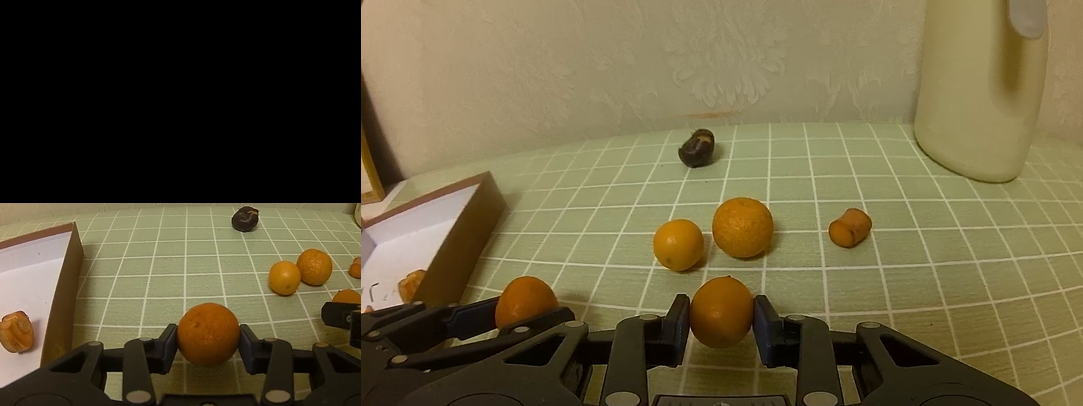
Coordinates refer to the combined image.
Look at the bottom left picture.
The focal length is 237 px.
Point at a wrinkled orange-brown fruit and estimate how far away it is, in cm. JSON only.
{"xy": [15, 331], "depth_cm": 13.8}
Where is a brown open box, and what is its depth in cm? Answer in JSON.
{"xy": [69, 261], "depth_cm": 20.2}
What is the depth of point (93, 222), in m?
0.333
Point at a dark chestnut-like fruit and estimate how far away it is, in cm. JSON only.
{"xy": [245, 219], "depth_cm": 31.4}
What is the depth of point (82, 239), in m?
0.300
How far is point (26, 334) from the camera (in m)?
0.149
